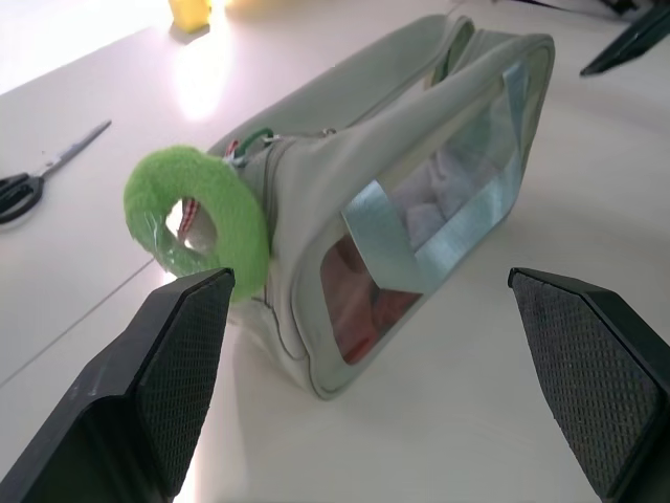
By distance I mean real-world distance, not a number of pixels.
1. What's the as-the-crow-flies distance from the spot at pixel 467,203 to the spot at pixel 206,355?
248 mm
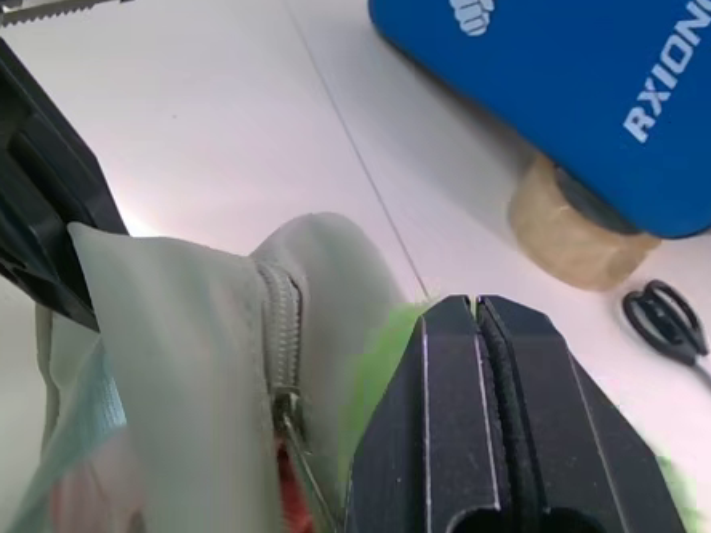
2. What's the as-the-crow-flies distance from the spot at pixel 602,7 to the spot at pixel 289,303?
334 mm
